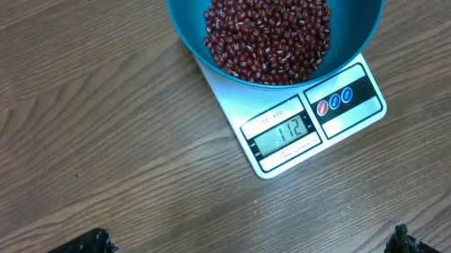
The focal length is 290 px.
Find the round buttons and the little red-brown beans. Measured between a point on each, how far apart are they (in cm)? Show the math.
Round buttons: pixel (334, 101), depth ≈ 29.3 cm
Little red-brown beans: pixel (265, 32), depth ≈ 26.2 cm
Offset in the image plane ≈ 9.2 cm
Depth offset = 29.3 - 26.2 = 3.1 cm
Distance = sqrt(offset in the image plane^2 + depth offset^2) = sqrt(9.2^2 + 3.1^2) = 9.7 cm
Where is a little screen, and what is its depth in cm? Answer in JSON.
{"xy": [280, 131], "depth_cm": 29.1}
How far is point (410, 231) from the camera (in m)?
0.30
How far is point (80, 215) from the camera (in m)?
0.30
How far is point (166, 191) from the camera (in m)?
0.30
